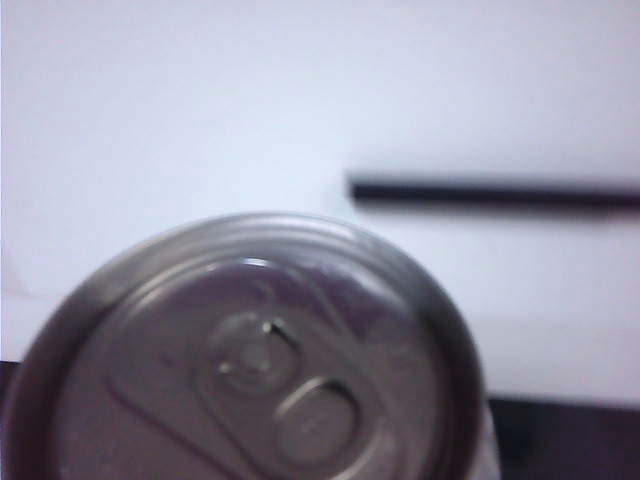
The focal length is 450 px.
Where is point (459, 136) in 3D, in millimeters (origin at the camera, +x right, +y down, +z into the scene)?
(63, -48, 216)

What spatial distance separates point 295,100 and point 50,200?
158 millimetres

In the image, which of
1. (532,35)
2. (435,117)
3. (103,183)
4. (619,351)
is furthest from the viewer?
(619,351)

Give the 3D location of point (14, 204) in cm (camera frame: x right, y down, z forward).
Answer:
(-18.2, -2.0, 26.7)

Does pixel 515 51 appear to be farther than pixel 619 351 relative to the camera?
No

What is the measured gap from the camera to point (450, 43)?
0.634ft

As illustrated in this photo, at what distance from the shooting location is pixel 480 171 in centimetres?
22.5

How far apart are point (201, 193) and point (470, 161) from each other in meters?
0.142

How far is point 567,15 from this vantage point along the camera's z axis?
0.600 feet

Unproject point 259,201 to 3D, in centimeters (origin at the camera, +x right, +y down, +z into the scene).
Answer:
(-3.6, -2.0, 24.9)

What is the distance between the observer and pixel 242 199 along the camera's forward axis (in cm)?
24.9

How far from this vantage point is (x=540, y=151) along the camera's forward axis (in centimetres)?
21.7

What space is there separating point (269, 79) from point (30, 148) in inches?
5.45

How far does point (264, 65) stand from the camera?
0.206 metres

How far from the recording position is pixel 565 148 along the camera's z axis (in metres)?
0.215

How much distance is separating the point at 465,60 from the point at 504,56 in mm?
16

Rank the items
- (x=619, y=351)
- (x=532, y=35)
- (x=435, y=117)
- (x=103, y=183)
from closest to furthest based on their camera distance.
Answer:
1. (x=532, y=35)
2. (x=435, y=117)
3. (x=103, y=183)
4. (x=619, y=351)

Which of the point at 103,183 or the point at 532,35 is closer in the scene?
the point at 532,35

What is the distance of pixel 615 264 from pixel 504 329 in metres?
0.072

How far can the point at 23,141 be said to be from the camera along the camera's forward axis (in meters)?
0.242

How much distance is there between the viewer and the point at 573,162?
0.218 meters

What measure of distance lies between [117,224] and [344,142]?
14.4 cm

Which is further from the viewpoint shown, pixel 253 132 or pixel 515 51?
pixel 253 132
